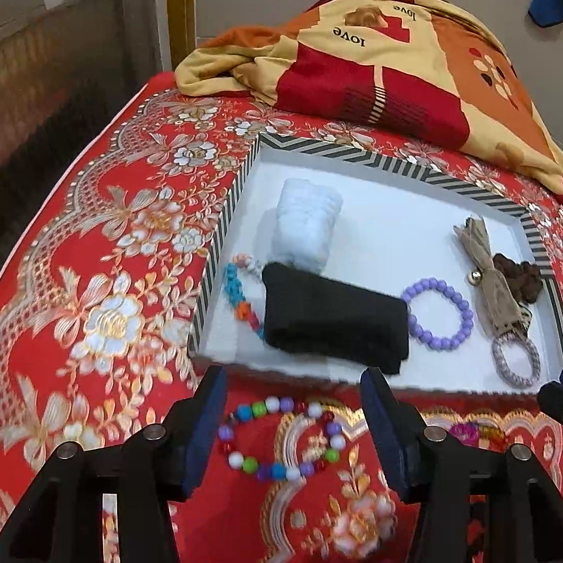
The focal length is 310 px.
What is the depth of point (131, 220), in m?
0.251
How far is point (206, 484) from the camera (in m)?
0.165
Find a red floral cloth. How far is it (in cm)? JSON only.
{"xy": [77, 352], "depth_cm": 19.1}
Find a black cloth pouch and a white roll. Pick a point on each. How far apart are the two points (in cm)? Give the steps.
Black cloth pouch: pixel (314, 314), depth ≈ 17.9 cm
White roll: pixel (309, 209), depth ≈ 21.6 cm
Gap in the image plane ≈ 7.3 cm
Depth gap = 21.6 - 17.9 = 3.7 cm
Straight-line distance = √(gap in the image plane² + depth gap²) = √(7.3² + 3.7²) = 8.2 cm
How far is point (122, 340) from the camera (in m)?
0.201
